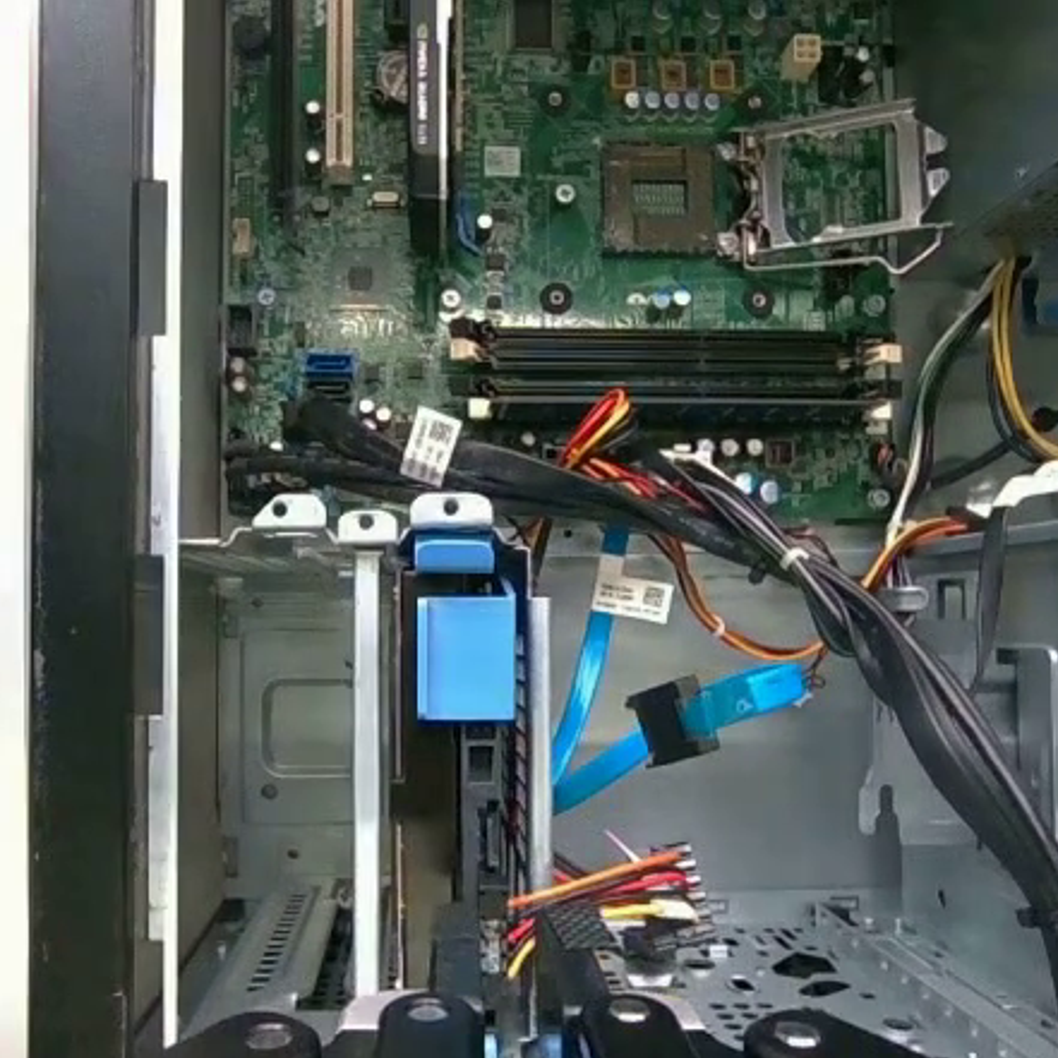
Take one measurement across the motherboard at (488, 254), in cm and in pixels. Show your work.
True size ~ 23.2 cm
Edge pixels: (228, 251), (883, 259)
Apparent size = sqrt((883 - 228)**2 + (259 - 251)**2) = 655 px
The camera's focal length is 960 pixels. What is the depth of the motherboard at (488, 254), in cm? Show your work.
Distance from the camera = focal length * true size / apparent size = 960 * 23.2 / 655 = 34.0 cm
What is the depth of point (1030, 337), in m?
0.364
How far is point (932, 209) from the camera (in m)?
0.329
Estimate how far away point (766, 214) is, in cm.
34.6
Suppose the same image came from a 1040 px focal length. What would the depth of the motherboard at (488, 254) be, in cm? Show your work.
Distance from the camera = focal length * true size / apparent size = 1040 * 23.2 / 655 = 36.8 cm
